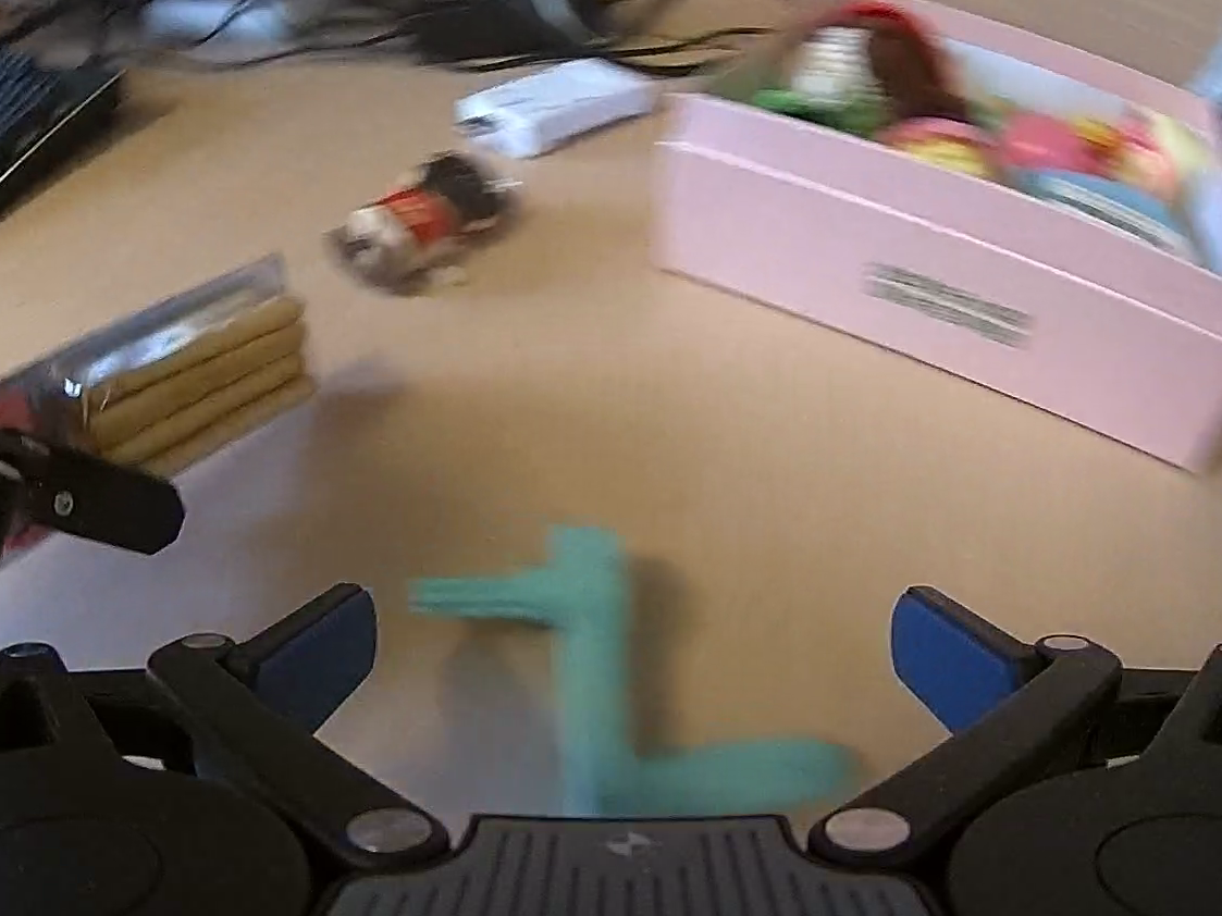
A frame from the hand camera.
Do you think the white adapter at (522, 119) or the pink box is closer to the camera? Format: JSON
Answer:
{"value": "pink box"}
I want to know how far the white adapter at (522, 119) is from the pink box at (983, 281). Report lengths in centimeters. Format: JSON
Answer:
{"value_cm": 21.4}
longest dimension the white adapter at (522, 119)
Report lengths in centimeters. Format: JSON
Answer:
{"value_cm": 9.0}
